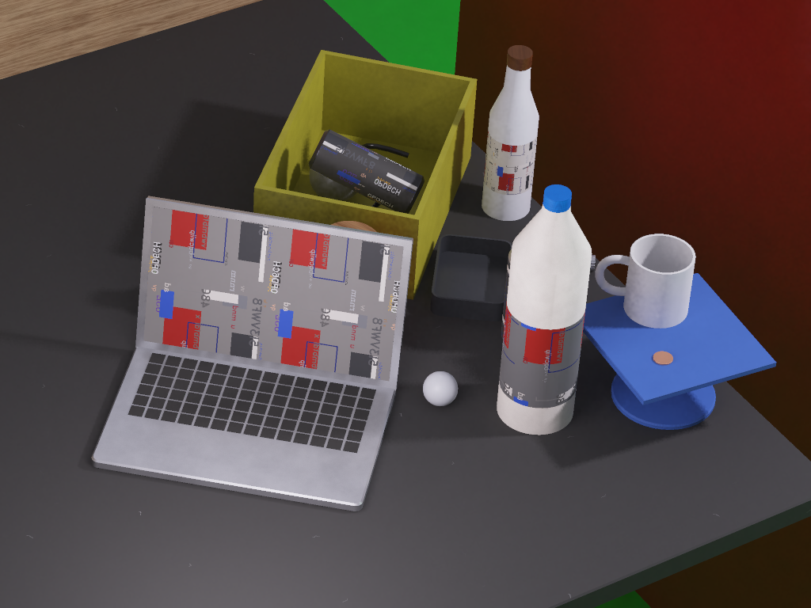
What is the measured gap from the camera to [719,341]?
3.648m

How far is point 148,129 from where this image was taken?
13.324 feet

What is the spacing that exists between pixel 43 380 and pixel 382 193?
18.62 inches

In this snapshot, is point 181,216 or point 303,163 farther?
point 303,163

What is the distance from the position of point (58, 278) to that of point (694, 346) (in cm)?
76.6

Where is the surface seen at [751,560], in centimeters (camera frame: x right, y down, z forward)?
(46.6, 34.5, 433.4)

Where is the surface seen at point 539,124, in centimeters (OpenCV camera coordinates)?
(18.6, -24.9, 445.9)

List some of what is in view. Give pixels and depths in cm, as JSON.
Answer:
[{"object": "can", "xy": [366, 172], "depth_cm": 383.1}, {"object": "ball", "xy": [440, 389], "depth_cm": 364.9}]

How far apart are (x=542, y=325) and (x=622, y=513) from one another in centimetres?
22.6

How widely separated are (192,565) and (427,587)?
0.829ft

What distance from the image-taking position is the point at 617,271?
440.1 centimetres

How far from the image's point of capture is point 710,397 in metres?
3.701

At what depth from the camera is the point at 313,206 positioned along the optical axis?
3775mm

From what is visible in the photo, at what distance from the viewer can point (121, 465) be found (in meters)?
3.552

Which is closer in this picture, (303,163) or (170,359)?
(170,359)

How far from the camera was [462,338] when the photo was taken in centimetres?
377.3

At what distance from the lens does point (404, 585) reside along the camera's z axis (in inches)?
135.62
